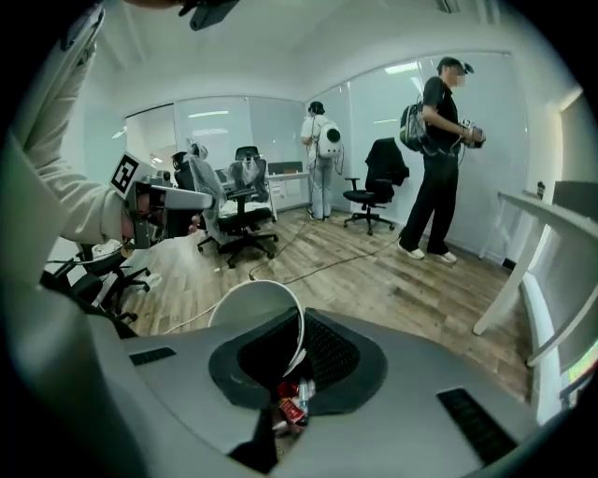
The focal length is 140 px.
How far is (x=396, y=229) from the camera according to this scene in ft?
5.314

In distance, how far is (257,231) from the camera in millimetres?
1972

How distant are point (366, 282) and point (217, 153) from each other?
9.050 feet

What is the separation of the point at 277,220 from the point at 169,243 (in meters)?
1.987

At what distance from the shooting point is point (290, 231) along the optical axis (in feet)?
6.211

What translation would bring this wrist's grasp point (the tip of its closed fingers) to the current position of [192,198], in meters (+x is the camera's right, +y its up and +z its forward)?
(-0.158, 0.118, 0.079)

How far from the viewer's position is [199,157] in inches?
36.05

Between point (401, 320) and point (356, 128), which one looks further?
point (356, 128)

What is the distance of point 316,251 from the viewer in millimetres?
1353

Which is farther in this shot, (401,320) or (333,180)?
(333,180)

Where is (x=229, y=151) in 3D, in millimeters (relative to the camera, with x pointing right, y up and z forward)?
(-1196, 1515, 2058)

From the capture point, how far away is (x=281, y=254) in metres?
1.376

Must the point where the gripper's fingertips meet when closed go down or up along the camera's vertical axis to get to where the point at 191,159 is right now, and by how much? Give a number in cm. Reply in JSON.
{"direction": "up", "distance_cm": 65.7}

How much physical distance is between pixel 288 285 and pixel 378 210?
5.767 feet

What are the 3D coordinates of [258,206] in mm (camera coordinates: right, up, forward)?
(-377, 305, 1264)

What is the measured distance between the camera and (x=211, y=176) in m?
1.109

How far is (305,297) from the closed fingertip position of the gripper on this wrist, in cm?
82.2

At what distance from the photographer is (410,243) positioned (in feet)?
3.550

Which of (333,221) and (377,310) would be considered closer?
(377,310)

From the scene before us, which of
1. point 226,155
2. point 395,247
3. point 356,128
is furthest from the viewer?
point 226,155

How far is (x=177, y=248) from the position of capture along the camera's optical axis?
1731 mm

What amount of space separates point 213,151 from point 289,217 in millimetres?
1745

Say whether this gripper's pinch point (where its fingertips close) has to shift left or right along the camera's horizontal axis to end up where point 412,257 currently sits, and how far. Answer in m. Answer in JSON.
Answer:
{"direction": "right", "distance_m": 1.042}

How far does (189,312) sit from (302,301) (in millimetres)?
802

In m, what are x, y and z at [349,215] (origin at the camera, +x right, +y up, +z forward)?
(0.849, 0.409, 2.264)

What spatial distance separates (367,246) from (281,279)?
90.9 cm

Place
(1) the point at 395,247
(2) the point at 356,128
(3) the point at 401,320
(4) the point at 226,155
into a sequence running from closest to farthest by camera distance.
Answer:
(3) the point at 401,320 < (1) the point at 395,247 < (2) the point at 356,128 < (4) the point at 226,155
